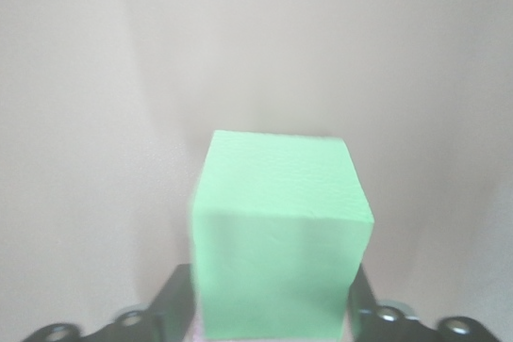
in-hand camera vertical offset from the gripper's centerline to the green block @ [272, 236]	Up: 3.5 cm.
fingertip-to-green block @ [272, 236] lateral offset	Right: 0.3 cm.
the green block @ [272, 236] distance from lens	11.8 cm.
